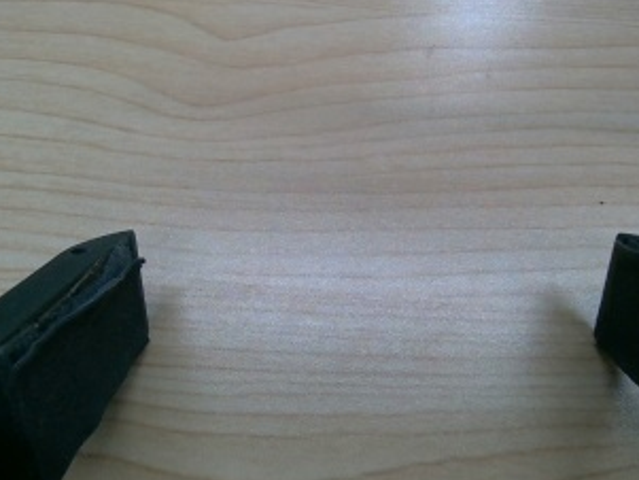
Query: How much farther from the viewer is the spot at (300, 317) than the spot at (13, 317)?
(A) 3.8 cm
(B) 2.4 cm
Result: (A)
Query: Report the depth value at the tabletop at (351, 147).
(A) 16.9 cm
(B) 11.6 cm
(C) 8.0 cm
(D) 24.7 cm
Result: (B)
Query: Work out how far the tabletop at (351, 147) is from the spot at (593, 474).
(A) 8.6 cm
(B) 2.2 cm
(C) 4.3 cm
Result: (A)
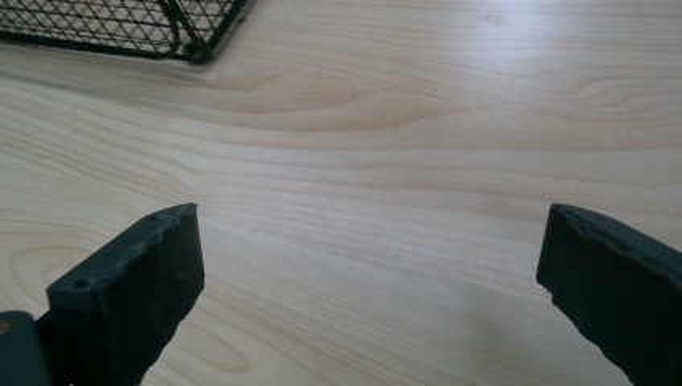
Query: How much farther from the viewer is the basket at (129, 28) than the spot at (73, 205)?
(A) 2.3 cm
(B) 5.9 cm
(C) 3.7 cm
(D) 9.7 cm
Result: (B)
Query: Report the depth value at the spot at (396, 49).
(A) 18.3 cm
(B) 36.8 cm
(C) 9.1 cm
Result: (A)
Query: Work out how far the basket at (129, 28) is from the spot at (412, 283).
(A) 15.8 cm
(B) 10.5 cm
(C) 23.7 cm
Result: (C)
